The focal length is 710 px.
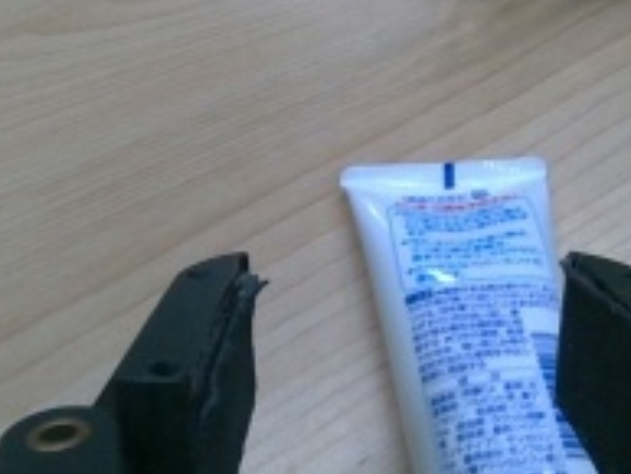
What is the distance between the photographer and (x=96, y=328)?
0.651ft

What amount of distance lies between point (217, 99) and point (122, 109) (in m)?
0.031

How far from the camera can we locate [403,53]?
0.805ft

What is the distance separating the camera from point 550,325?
0.558ft

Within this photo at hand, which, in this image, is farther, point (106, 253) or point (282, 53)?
point (282, 53)

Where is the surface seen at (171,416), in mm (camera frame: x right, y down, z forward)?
(-15, 18, 71)

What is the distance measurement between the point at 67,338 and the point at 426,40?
0.503 feet

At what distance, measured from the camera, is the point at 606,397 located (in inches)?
3.37

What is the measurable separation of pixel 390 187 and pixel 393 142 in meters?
0.028

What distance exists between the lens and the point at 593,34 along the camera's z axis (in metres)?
0.249

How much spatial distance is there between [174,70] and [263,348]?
0.342 ft

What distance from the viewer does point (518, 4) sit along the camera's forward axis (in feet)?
0.841

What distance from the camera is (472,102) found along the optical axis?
0.771 ft

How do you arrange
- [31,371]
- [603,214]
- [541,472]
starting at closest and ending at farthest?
[541,472] < [31,371] < [603,214]

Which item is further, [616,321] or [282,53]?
[282,53]

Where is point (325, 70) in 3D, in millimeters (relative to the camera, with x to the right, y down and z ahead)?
(4, -56, 242)

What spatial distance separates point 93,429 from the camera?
0.223 feet

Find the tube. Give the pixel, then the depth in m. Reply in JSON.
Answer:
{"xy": [488, 416], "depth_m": 0.153}
